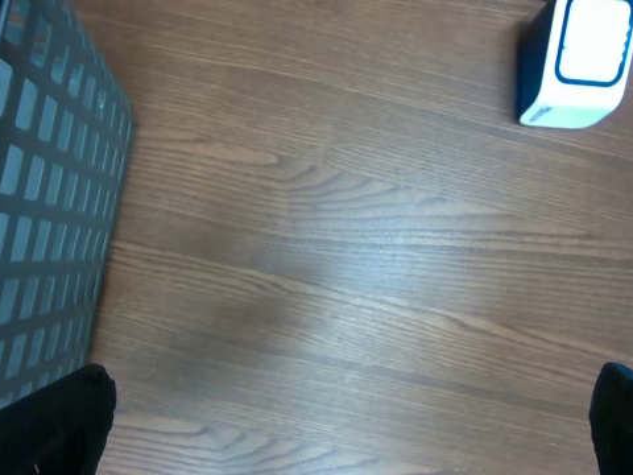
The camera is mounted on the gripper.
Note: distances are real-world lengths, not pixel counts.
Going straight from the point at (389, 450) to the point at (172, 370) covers 239 millimeters.
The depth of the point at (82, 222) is 341 millimeters.
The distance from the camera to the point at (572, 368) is 455 millimeters.
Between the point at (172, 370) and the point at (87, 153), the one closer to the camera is the point at (87, 153).
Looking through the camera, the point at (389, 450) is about 443 millimeters away.
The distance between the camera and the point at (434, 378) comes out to 449 millimeters.
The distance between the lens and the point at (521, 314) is 456 millimeters.
